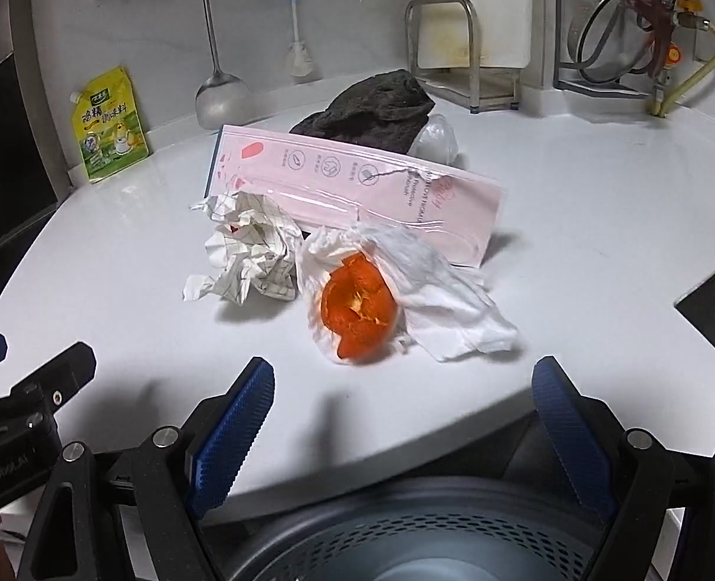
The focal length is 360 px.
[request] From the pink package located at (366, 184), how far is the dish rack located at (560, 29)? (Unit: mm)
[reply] 415 millimeters
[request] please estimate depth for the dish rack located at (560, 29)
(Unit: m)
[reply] 0.33 meters
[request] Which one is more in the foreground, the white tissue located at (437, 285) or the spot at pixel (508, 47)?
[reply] the white tissue located at (437, 285)
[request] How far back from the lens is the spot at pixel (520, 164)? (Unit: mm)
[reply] 305 millimeters
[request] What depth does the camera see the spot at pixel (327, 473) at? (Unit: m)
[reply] 0.13 meters
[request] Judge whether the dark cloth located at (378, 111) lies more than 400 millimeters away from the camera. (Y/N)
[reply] N
